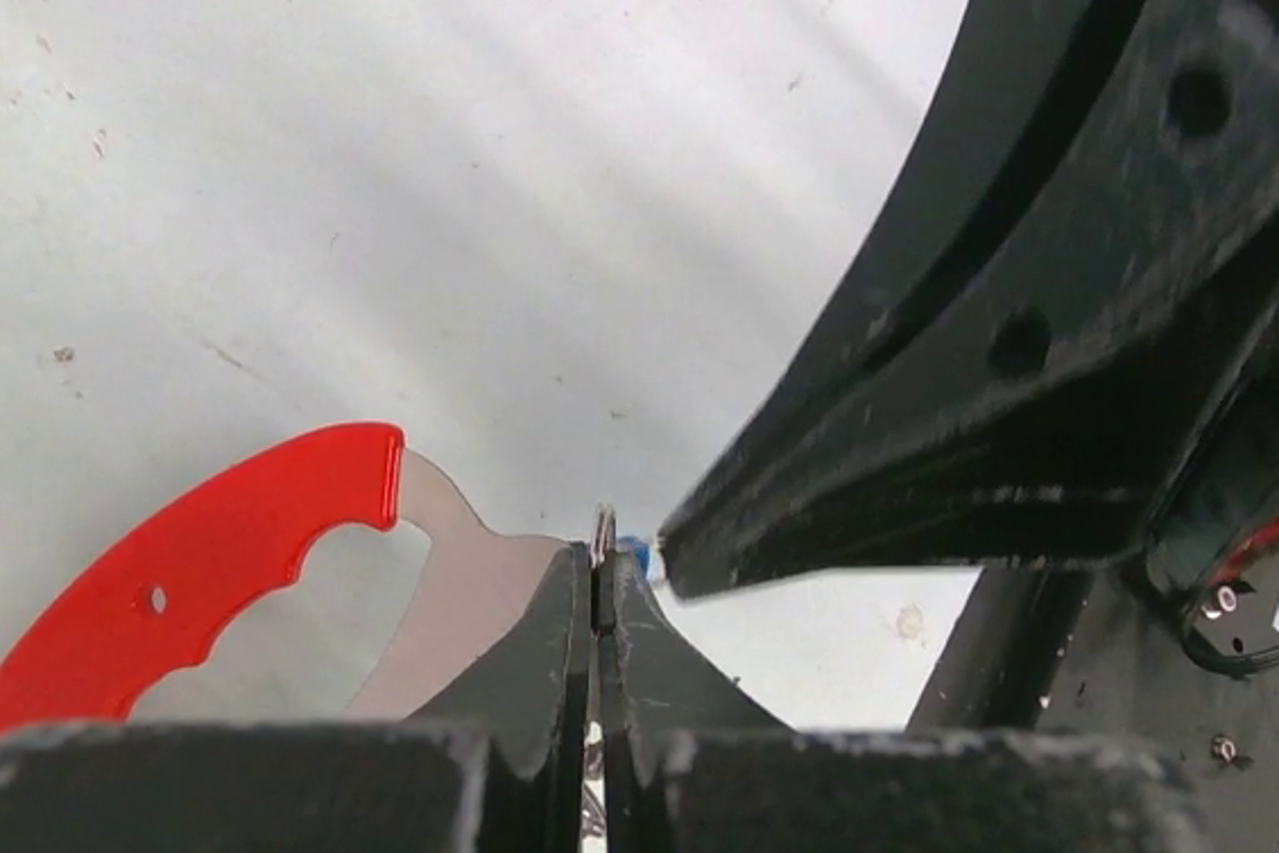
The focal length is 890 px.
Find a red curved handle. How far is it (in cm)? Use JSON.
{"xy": [148, 612], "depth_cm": 16.6}
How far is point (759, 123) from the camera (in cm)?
32.6
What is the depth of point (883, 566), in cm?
16.0
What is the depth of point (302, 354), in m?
0.235
